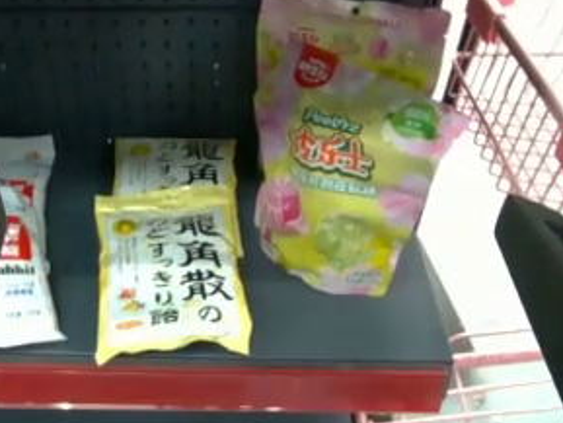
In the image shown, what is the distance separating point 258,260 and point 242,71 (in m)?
0.195

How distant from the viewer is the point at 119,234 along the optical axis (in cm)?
56.9

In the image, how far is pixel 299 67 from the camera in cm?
54.0

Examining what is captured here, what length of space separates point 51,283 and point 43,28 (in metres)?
0.249

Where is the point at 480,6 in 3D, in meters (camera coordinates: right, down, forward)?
(0.162, -0.169, 0.563)

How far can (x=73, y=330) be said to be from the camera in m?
0.508

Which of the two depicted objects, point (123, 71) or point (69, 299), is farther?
point (123, 71)

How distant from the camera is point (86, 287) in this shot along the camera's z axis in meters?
0.544

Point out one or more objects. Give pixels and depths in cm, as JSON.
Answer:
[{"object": "snack bags", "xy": [168, 250], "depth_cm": 55.8}]

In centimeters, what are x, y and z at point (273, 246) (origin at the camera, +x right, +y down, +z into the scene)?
(-1.0, 3.3, 58.9)

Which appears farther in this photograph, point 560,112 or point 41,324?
point 41,324

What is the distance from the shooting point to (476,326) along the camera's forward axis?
1.108 m

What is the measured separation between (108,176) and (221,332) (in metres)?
0.236

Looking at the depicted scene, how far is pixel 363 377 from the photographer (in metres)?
0.527

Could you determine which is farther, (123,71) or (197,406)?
(123,71)

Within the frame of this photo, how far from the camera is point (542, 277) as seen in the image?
0.371 feet

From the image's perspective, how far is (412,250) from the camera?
0.628 m
